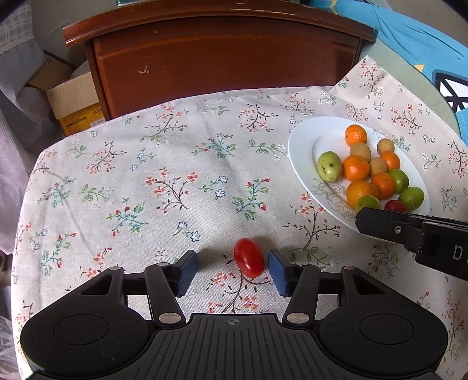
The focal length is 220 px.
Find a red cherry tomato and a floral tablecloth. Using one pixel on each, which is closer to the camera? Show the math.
Red cherry tomato: pixel (249, 258), depth ≈ 15.6 cm
Floral tablecloth: pixel (175, 181), depth ≈ 21.6 cm
Depths: 15.6 < 21.6
Closer: red cherry tomato
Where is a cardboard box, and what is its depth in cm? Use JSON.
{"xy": [73, 102], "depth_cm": 31.4}
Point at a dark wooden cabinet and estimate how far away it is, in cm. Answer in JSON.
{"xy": [222, 61], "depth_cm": 26.7}
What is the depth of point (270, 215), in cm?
19.8
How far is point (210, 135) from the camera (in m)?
0.263
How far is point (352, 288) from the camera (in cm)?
7.3
